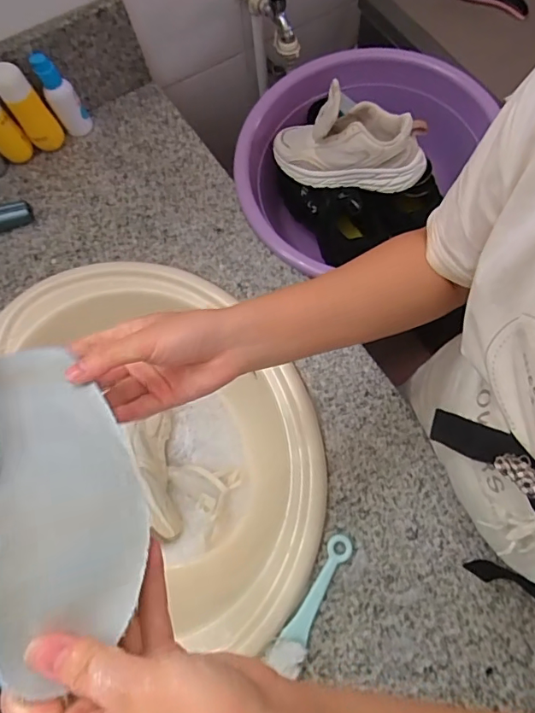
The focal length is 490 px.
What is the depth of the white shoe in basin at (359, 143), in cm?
75.4
